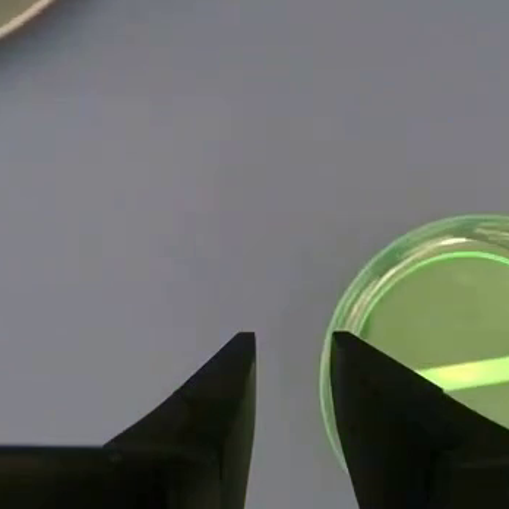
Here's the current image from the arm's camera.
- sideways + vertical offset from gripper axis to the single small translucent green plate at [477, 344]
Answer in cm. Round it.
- 10cm to the right, 6cm down
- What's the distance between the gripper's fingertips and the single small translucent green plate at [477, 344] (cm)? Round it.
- roughly 16cm
